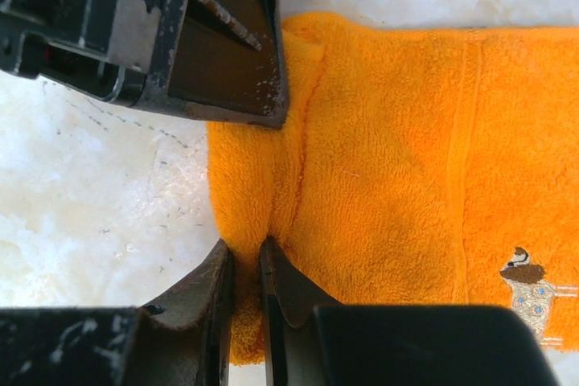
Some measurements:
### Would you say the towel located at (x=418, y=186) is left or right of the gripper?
right

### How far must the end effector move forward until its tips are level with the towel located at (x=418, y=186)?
Close to 9 millimetres.

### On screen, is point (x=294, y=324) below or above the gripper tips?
In the photo, point (x=294, y=324) is below the gripper tips.

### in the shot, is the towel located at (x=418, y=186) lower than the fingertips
No.

